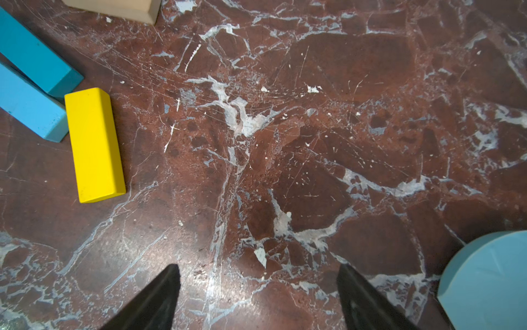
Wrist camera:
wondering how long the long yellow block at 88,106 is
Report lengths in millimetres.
approx. 92 millimetres
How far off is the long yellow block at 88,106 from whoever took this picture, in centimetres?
approx. 16.3 centimetres
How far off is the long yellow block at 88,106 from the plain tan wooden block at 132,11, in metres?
approx. 0.103 metres
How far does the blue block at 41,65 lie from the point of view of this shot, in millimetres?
approx. 165 millimetres
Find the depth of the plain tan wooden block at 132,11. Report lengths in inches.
approx. 7.4 inches
